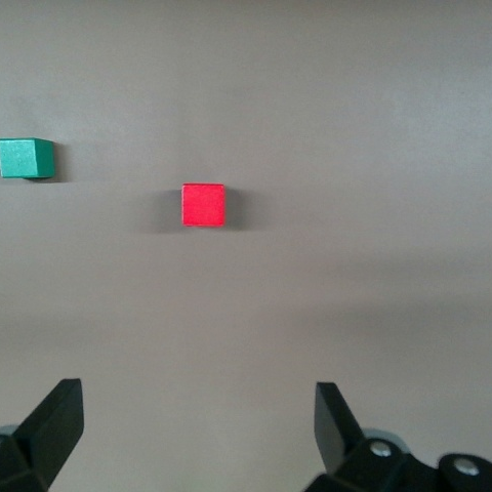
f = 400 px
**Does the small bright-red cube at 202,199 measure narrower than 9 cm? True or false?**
True

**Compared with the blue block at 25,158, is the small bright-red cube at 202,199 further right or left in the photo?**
Right

